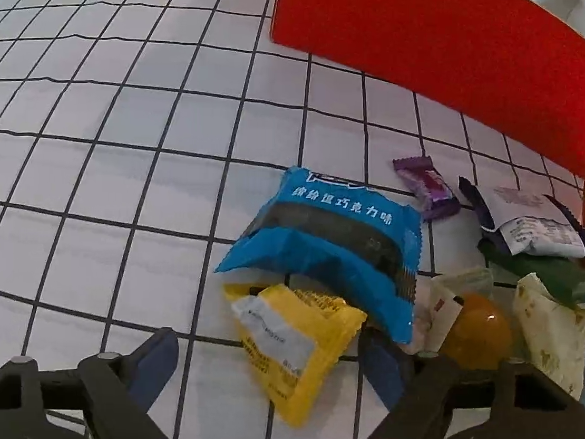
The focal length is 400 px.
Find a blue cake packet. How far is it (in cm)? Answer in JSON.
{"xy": [330, 230], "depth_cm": 14.8}
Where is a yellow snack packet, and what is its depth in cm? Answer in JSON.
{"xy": [294, 335], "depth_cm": 13.6}
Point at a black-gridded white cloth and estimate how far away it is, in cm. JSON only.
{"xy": [78, 108], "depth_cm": 20.6}
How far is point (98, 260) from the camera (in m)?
0.170
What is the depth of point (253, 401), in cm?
15.4
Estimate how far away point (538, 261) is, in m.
0.166
